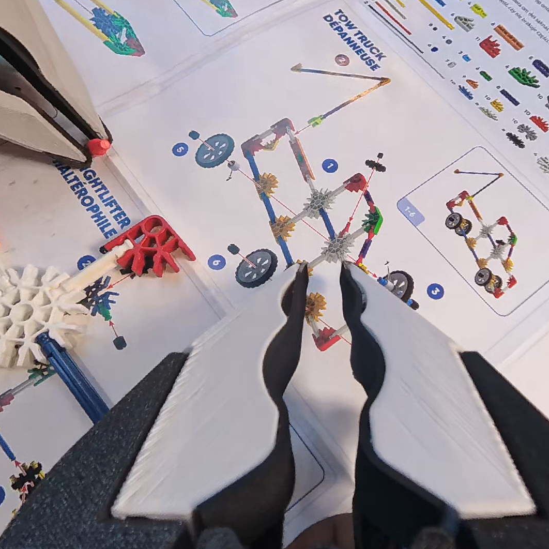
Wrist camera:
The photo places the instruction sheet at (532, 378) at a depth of 141 mm.
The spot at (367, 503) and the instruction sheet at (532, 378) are 105 mm apart.
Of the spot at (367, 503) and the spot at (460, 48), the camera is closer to the spot at (367, 503).
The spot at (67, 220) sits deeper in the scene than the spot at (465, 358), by 95 mm.
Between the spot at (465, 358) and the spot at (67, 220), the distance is 160 mm.
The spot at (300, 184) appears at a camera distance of 183 mm.
